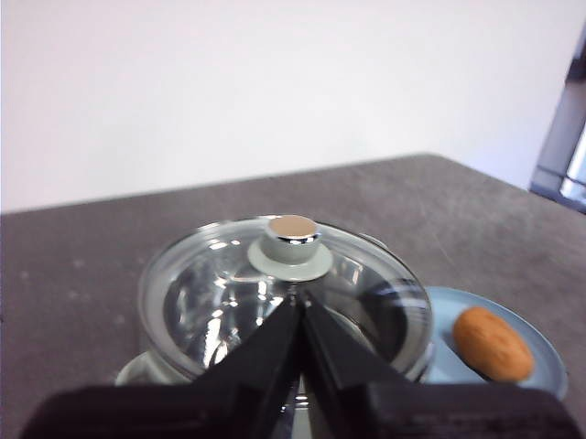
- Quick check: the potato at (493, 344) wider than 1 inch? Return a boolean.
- true
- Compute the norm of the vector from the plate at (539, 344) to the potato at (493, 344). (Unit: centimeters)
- Estimated: 9.7 centimeters.
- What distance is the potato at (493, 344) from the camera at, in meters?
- That's 0.443 meters.
